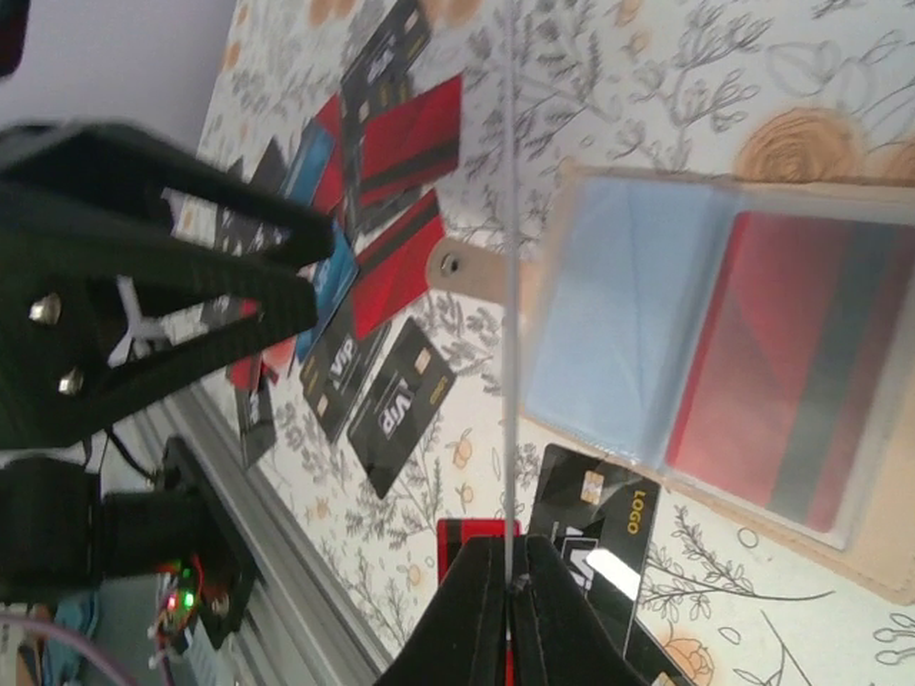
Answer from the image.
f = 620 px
With a barrier placed midway between the red credit card at x=815, y=272 and the black card at x=415, y=379, which side of it in the image, left or right, would the arm reach to grab the black card at x=415, y=379? -> left
After mirroring the image top-to-bottom, which would appear higher, the red credit card at x=815, y=272 or the black card at x=415, y=379? -> the black card
Suppose the image is a map with north at the bottom. Is the black card at x=415, y=379 north of the red credit card at x=815, y=272? -> yes
